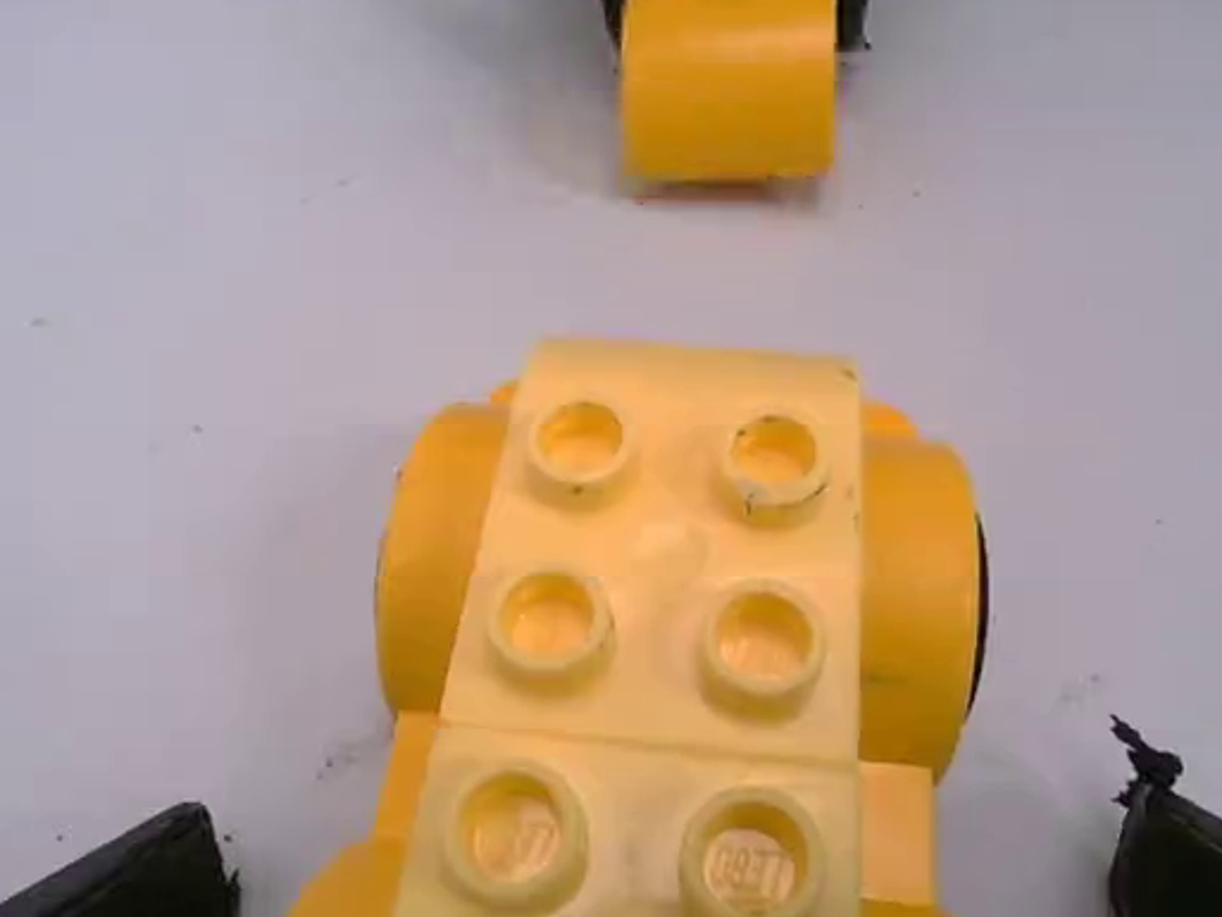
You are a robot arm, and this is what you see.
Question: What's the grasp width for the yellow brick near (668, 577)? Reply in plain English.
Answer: The estimated width of the yellow brick near (668, 577) is 30 millimeters.

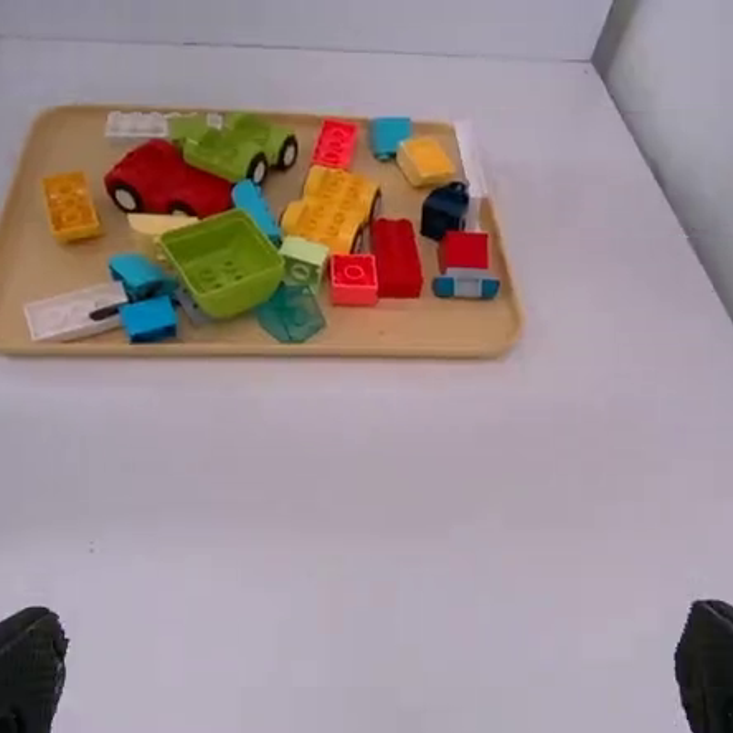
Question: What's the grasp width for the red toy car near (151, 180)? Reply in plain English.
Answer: The estimated width of the red toy car near (151, 180) is 89 millimeters.

